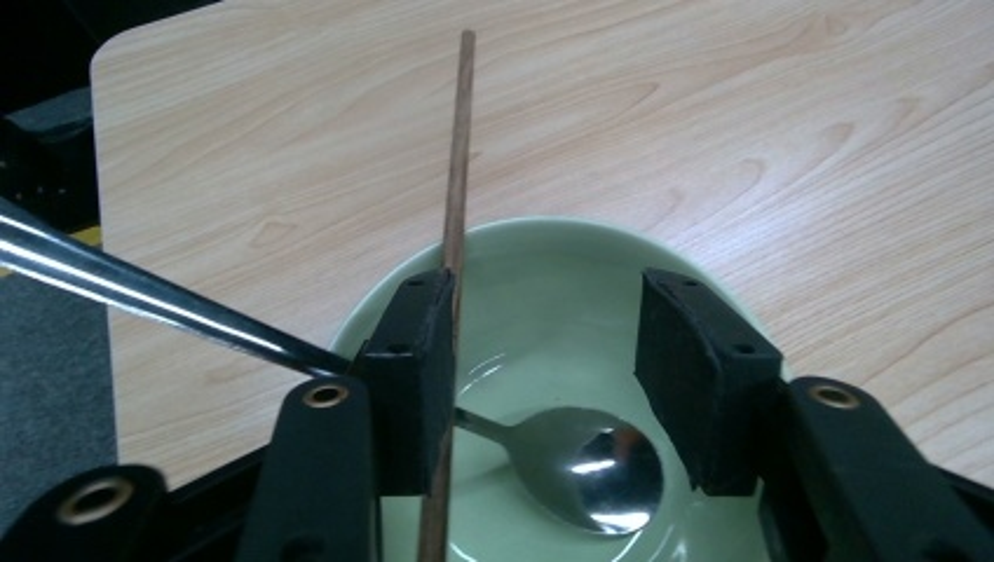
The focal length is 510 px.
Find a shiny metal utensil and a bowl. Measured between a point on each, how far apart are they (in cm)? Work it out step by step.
Shiny metal utensil: at (584, 460), depth ~ 14.9 cm
Bowl: at (549, 268), depth ~ 15.4 cm
Difference in the image plane ~ 5.8 cm
Depth difference = 15.4 - 14.9 = 0.5 cm
Distance = sqrt(difference in the image plane**2 + depth difference**2) = sqrt(5.8**2 + 0.5**2) = 5.8 cm
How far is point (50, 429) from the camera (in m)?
0.84
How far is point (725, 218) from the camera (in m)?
0.22
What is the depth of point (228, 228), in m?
0.23
